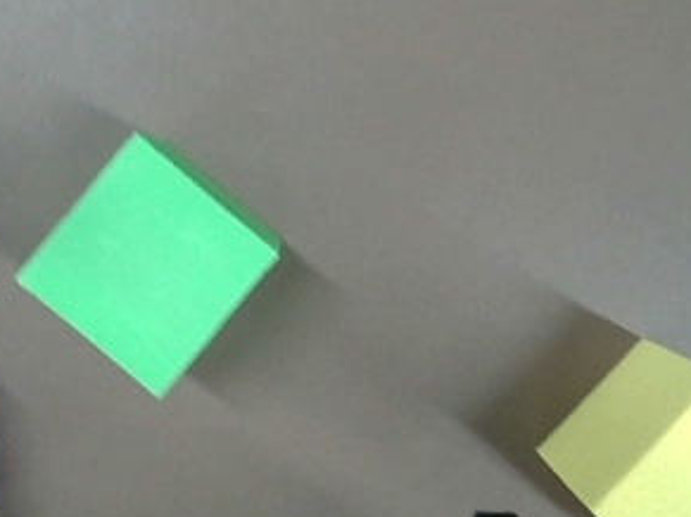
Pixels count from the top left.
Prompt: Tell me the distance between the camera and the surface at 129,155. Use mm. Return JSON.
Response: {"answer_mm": 287}

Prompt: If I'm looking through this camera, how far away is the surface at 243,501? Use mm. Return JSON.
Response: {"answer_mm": 361}

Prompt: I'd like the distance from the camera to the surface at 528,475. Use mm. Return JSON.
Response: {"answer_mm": 369}

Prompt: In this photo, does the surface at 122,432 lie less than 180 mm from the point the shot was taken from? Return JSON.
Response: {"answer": false}

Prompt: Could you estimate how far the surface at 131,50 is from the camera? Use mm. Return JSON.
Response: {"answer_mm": 340}

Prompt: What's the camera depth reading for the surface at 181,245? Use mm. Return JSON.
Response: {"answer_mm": 290}

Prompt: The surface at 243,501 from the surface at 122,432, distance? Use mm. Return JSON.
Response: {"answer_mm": 54}

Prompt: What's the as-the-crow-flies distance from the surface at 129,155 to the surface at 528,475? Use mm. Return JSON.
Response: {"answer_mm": 199}

